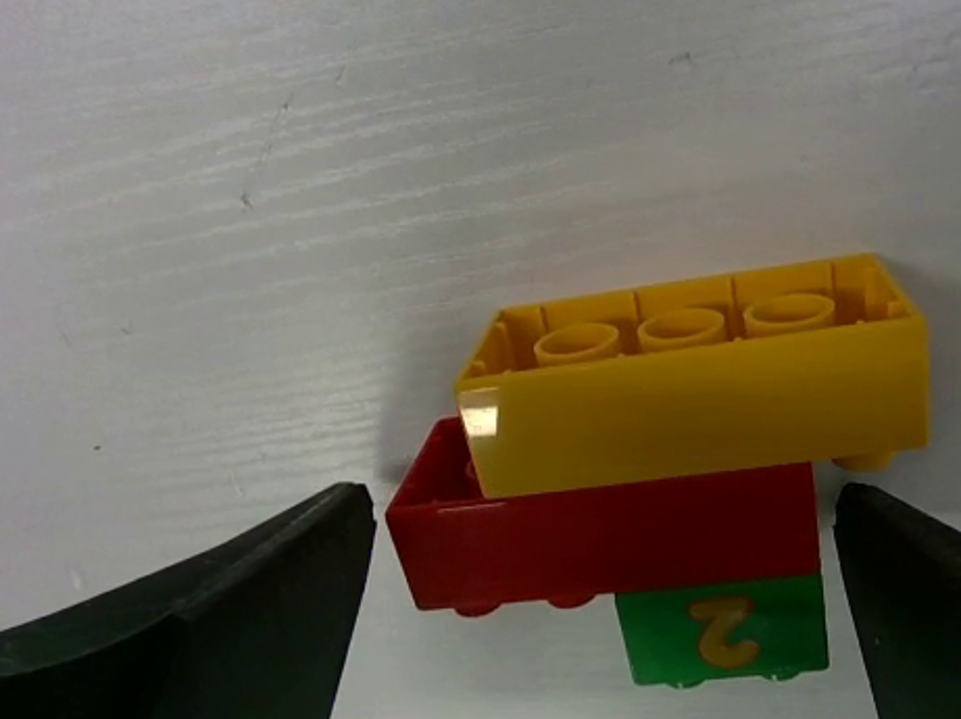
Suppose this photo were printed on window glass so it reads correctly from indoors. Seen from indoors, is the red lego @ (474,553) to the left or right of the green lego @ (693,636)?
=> left
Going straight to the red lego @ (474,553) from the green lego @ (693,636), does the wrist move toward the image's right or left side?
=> left
